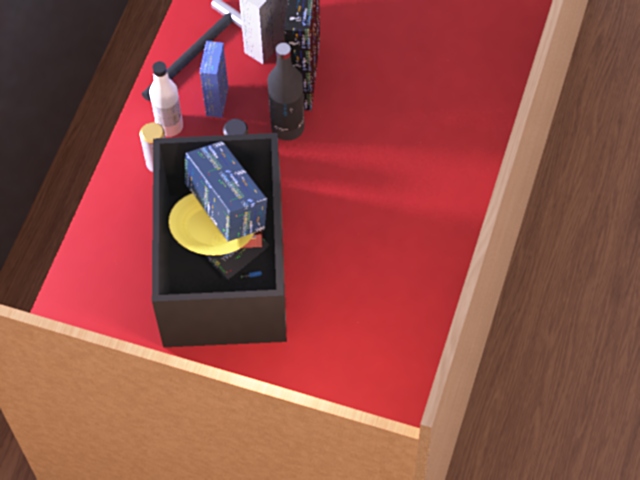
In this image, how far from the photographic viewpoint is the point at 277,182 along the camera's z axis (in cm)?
316.6

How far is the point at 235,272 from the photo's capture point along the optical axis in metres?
3.23

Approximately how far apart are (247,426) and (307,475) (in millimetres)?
208

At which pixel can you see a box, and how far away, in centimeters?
(225,191), 310.6 centimeters

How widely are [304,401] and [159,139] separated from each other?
769 millimetres

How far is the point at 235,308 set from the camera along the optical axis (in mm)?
3084

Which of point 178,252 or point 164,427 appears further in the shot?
point 178,252

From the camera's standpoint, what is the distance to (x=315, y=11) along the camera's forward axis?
3383 mm

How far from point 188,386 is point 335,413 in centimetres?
29.1

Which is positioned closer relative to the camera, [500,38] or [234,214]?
[234,214]

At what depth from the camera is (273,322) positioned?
3149 millimetres

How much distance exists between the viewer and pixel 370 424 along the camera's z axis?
8.841ft

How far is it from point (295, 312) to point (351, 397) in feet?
0.75

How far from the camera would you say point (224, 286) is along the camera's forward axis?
3.30 meters

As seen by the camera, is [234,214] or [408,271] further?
[408,271]

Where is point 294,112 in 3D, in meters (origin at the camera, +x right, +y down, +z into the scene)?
(-0.056, -0.280, 3.379)

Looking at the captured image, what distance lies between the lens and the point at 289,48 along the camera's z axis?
3.23 metres

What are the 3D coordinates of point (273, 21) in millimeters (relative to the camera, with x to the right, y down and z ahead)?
(-105, -495, 3489)
